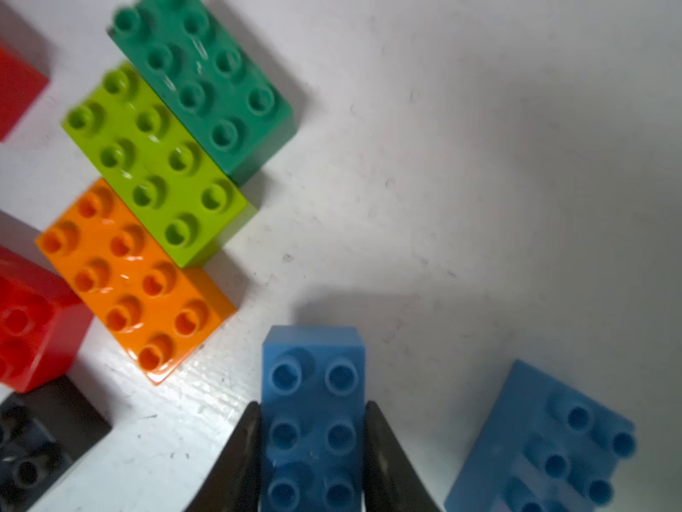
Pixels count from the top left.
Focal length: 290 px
<question>Is it point (642,177) or the blue brick at (313,377) that's farther from the camera?</question>
<answer>point (642,177)</answer>
<question>Is it point (597,351) or point (53,146) that's farther from the camera?</question>
<answer>point (597,351)</answer>
<question>Roughly how far is the blue brick at (313,377) from point (267,46) in the actual scene (centimeters)?</question>
<answer>about 12.0 centimeters</answer>
<question>From the camera, how far is point (163,443) (centimeters)?</question>
<answer>about 11.0 centimeters</answer>
<question>How far off is point (267,46) from whoever took this picture (centimeters)?</question>
<answer>about 11.5 centimeters</answer>
